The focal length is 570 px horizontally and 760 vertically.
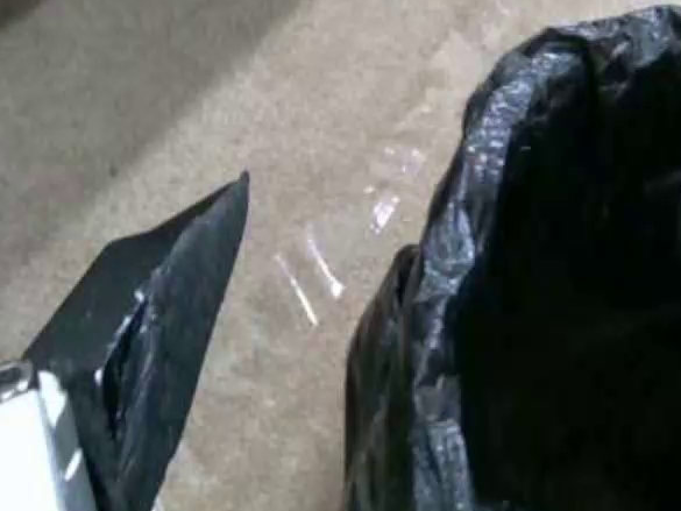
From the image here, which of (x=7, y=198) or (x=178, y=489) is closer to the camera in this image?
(x=178, y=489)

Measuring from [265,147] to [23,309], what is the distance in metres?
0.185

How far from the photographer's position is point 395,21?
0.549 meters

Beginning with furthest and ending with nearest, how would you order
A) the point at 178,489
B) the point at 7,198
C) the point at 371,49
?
the point at 371,49 → the point at 7,198 → the point at 178,489

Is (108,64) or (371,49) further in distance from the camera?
(371,49)

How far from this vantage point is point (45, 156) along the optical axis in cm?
44.1

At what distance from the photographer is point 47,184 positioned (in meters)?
0.433

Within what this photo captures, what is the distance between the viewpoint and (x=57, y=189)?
43.3cm

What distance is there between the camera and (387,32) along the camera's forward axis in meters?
0.542

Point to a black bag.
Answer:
(675,143)

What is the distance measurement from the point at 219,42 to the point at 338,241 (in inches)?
6.81

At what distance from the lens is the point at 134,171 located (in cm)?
44.7

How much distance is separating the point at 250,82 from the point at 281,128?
0.043 metres

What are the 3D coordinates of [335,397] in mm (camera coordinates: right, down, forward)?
(-2, 74, 410)

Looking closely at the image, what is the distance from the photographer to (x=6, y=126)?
445 millimetres

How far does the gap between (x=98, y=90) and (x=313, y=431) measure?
26.3cm

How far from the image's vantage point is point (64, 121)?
1.488 ft

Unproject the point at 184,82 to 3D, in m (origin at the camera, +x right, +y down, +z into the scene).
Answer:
(-0.126, -0.108, 0.482)
